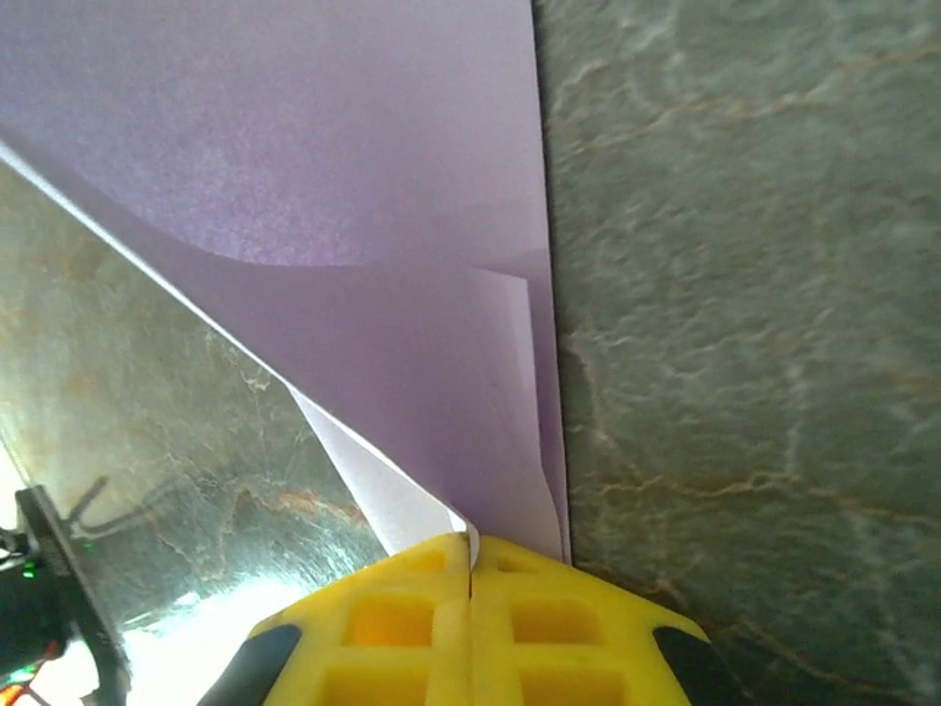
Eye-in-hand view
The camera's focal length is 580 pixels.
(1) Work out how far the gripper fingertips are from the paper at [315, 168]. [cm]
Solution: 7.2
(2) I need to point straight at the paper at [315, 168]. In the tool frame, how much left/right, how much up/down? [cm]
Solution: left 2.8, then up 5.7
